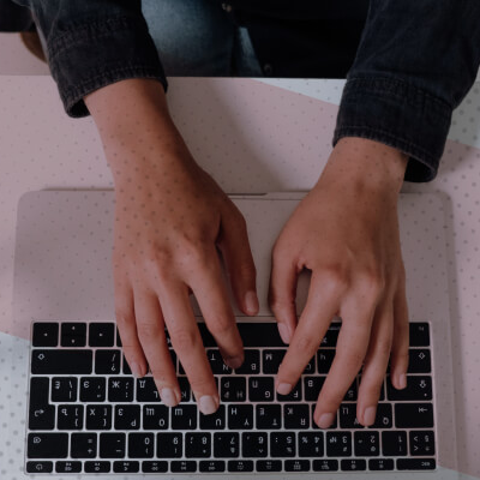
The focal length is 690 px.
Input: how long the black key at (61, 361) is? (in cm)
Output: 4.2 centimetres
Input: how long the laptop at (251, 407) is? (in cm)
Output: 30.4 centimetres
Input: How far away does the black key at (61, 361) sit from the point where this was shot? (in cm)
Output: 48.2 centimetres
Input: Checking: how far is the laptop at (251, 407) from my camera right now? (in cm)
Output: 47.8 centimetres
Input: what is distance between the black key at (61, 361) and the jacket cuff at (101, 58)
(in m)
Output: 0.221 metres
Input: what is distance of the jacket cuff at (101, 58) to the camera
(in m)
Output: 0.510 metres
